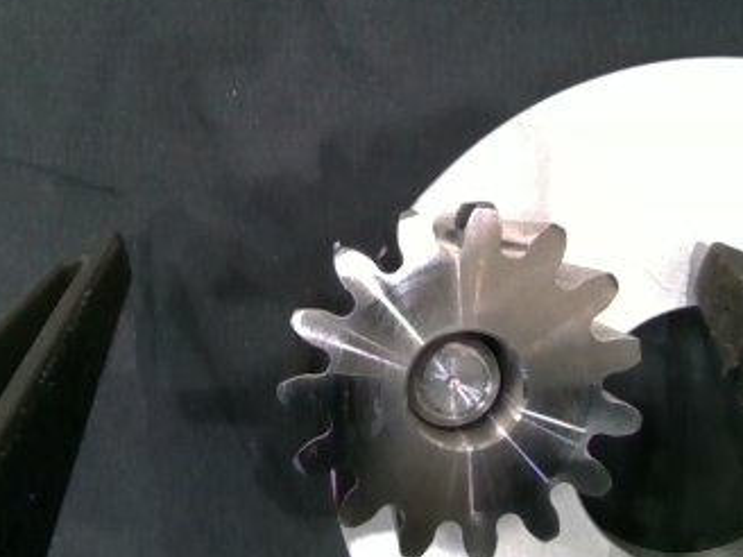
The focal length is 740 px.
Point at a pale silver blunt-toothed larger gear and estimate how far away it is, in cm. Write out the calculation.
Position in the image: (460, 404)
Endpoints: (284, 383), (601, 383)
Span in pixels = 601 − 284 = 317 px
Physical span ≈ 4.4 cm
Distance = focal length × physical span / span in pixels = 740 × 4.4 / 317 = 10.3 cm
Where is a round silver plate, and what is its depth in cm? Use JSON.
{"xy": [648, 157], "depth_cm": 12.9}
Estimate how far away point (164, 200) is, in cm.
13.5
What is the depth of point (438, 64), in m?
0.133
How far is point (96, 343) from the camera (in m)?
0.109
